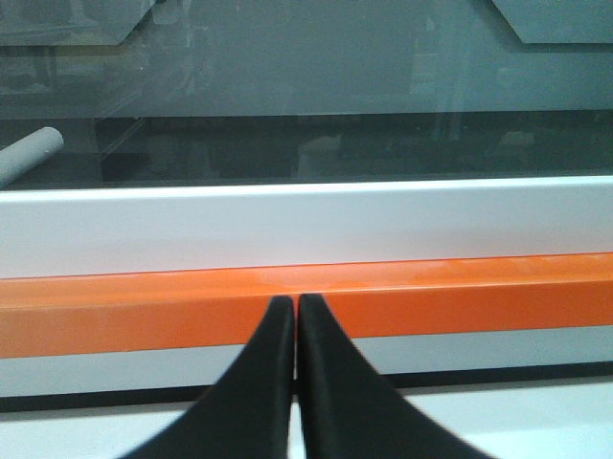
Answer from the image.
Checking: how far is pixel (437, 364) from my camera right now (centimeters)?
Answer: 23.3 centimeters
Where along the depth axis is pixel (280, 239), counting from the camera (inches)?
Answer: 7.9 inches
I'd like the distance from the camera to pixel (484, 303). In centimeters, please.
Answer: 19.7 centimeters
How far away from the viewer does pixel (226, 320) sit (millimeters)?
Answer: 188 millimeters
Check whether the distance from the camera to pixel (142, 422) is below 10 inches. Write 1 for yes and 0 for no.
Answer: 1
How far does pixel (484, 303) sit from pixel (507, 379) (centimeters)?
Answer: 7.0 centimeters
